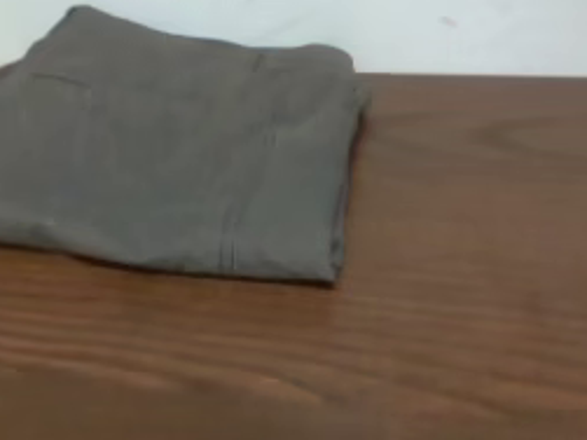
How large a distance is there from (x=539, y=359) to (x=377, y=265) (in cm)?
9.5

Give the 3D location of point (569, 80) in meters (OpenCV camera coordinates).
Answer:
(0.208, -0.106, 0.586)

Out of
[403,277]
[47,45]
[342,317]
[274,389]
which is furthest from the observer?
[47,45]

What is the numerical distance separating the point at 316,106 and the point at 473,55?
6.76 inches

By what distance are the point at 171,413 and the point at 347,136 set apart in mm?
201

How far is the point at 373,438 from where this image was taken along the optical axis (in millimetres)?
309

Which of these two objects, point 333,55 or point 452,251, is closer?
point 452,251

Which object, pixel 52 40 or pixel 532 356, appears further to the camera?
pixel 52 40

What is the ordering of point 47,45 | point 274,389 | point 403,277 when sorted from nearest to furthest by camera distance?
point 274,389
point 403,277
point 47,45

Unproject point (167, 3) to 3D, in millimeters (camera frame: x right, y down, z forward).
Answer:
(-101, -172, 594)

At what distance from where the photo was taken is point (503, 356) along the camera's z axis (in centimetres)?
34.6

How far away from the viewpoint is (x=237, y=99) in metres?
0.503

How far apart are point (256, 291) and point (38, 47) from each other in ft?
0.909

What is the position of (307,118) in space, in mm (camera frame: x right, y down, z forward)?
(8, -63, 468)

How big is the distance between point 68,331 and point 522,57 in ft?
1.321

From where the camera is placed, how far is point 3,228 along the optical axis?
1.321 ft

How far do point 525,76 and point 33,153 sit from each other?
1.228 ft

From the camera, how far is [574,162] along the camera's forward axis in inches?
19.15

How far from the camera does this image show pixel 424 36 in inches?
23.10

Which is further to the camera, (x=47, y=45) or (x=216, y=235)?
(x=47, y=45)

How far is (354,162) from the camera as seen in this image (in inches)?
19.40

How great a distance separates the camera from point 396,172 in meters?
0.483

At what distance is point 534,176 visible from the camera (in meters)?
0.474
